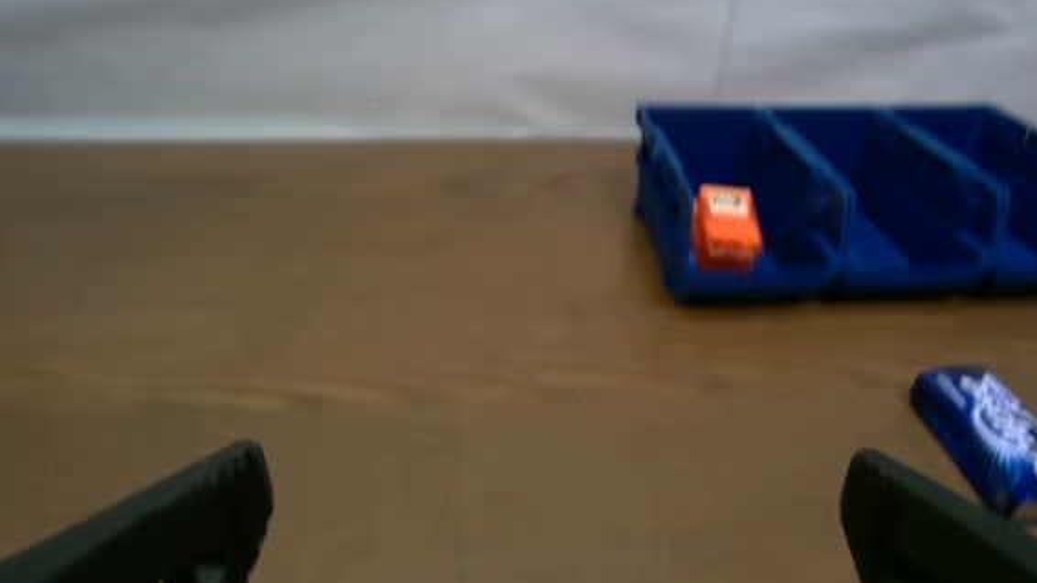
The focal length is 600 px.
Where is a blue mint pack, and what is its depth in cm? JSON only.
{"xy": [1036, 486], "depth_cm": 25.3}
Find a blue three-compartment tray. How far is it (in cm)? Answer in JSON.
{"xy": [929, 198], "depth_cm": 41.1}
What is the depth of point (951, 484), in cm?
27.9
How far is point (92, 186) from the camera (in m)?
0.498
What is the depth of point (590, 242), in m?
0.446
